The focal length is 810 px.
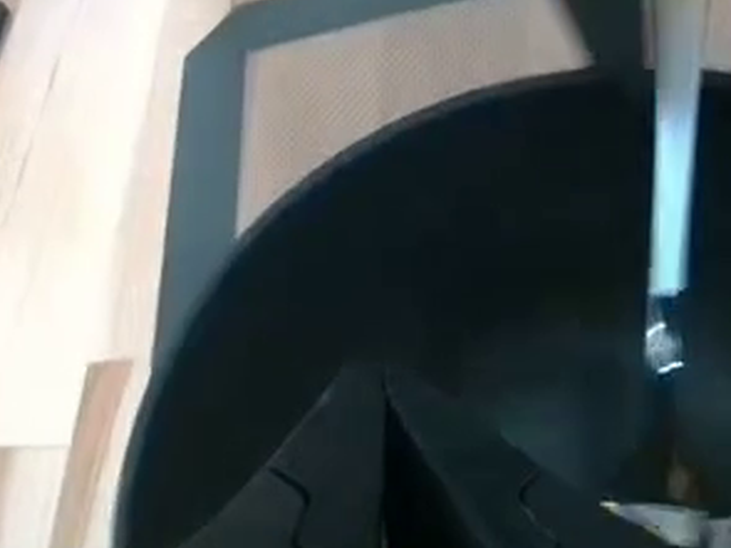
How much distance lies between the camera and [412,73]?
0.252 metres

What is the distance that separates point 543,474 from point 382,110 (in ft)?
0.611

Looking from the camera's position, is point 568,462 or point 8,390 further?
point 8,390

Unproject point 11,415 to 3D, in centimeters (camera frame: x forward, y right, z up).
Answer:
(23.5, -10.7, -4.3)

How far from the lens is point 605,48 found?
0.133m

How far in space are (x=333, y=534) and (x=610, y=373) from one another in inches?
4.28

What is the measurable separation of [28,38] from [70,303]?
5.23 inches

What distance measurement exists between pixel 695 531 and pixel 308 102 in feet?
0.552

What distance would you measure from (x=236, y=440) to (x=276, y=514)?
3.42 inches

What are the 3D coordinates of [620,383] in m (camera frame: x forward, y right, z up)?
(0.159, 0.049, -0.021)

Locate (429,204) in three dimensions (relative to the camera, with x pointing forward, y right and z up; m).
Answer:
(0.155, 0.012, 0.013)

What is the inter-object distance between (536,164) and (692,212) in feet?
0.092

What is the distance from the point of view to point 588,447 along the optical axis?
159mm

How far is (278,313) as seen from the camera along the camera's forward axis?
15.3 cm

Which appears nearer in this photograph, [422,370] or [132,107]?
[422,370]

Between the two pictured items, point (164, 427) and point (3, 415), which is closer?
point (164, 427)

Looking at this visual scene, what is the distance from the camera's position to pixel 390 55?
25.8 cm

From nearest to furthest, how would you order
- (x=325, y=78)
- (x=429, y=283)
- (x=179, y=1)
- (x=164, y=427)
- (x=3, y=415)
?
(x=164, y=427), (x=429, y=283), (x=3, y=415), (x=325, y=78), (x=179, y=1)

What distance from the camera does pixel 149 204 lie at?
25.7 cm

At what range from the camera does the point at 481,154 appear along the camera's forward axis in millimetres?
151

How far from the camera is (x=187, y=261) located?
24.3 centimetres

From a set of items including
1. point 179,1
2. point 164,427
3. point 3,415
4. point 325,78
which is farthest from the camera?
point 179,1

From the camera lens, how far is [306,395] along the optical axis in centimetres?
15.8
